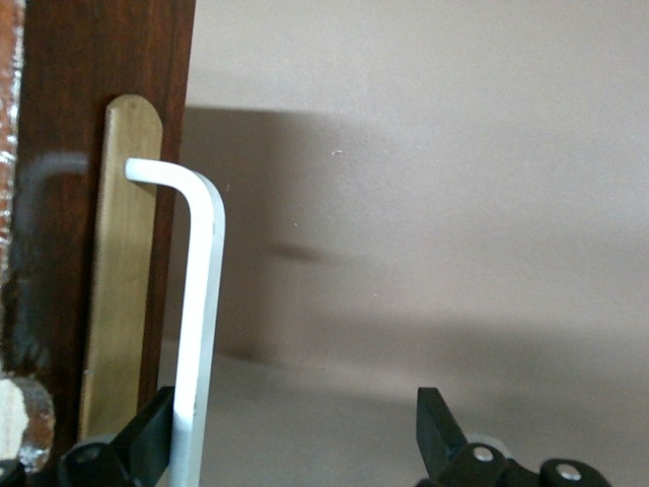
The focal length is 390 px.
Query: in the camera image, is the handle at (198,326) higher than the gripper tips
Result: Yes.
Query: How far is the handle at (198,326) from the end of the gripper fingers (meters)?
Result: I estimate 0.060 meters.
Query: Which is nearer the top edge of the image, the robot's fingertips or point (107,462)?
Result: The robot's fingertips are closer to the top edge than point (107,462).
